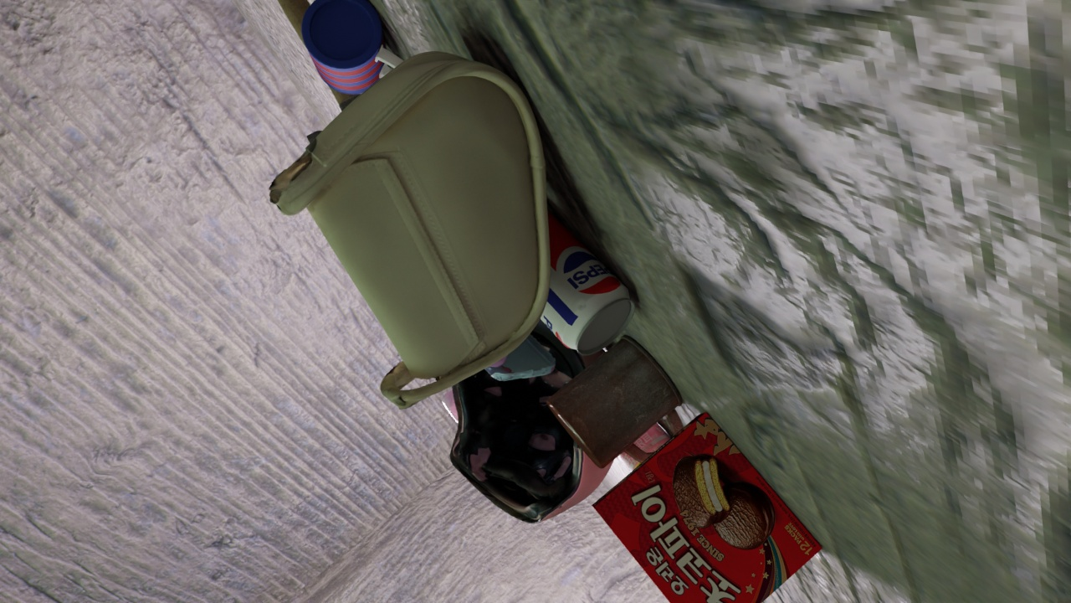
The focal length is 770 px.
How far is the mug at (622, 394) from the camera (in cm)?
76.4
